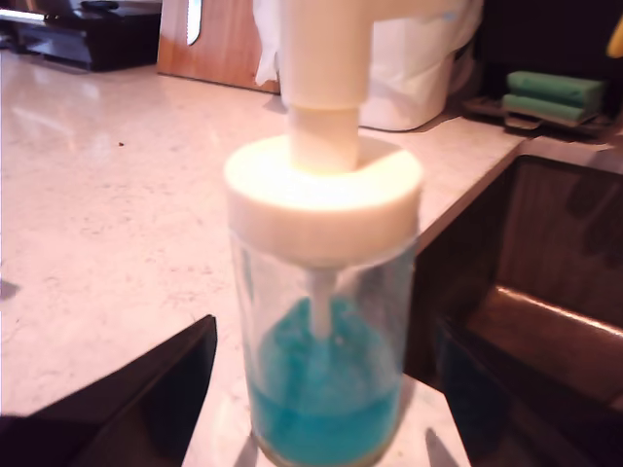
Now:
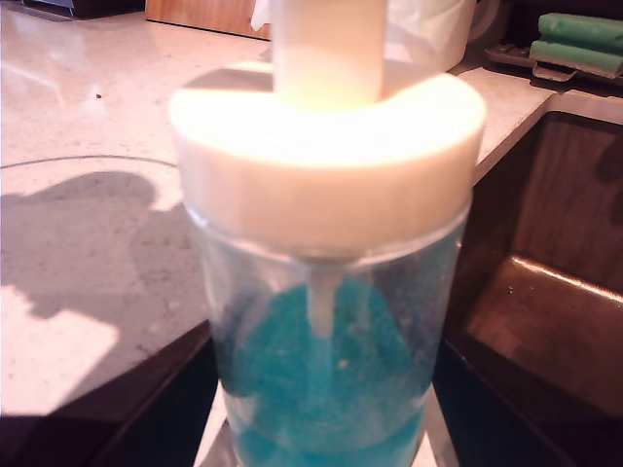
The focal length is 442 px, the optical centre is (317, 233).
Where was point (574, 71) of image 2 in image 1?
[540, 120]
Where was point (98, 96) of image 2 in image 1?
[121, 144]
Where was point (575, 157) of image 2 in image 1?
[547, 194]
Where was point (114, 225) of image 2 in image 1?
[145, 255]
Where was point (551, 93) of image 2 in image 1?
[521, 140]
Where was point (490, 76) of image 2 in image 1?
[467, 124]
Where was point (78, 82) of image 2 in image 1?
[101, 131]
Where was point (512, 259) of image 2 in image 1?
[497, 288]
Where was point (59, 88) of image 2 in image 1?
[85, 136]
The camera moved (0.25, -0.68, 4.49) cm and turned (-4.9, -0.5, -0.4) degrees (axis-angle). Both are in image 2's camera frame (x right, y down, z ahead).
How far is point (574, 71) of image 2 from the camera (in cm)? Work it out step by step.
Match in image 1: (540, 120)
Lens distortion: small
Corrected for the turn = (540, 120) rotated by (4.9, 0.5, 0.4) degrees = (552, 80)
Parallax in x = 552 - 574 = -22 px
Pixels from centre = 552 - 317 = 235 px
Depth = (focal length × move right - pixels from centre × move ahead) / parallax = (442 × 0.25 - 235 × 4.49) / (-22) = (110.5 - 1055.15) / (-22) = -944.65 / (-22) = 42.9 cm
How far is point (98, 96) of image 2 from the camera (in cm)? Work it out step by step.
Match in image 1: (121, 144)
Lens distortion: small
Corrected for the turn = (121, 144) rotated by (4.9, 0.5, 0.4) degrees = (122, 103)
Parallax in x = 122 - 98 = 24 px
Pixels from centre = 122 - 317 = -195 px
Depth = (focal length × move right - pixels from centre × move ahead) / parallax = (442 × 0.25 - (-195) × 4.49) / 24 = (110.5 - (-875.55)) / 24 = 986.05 / 24 = 41.1 cm
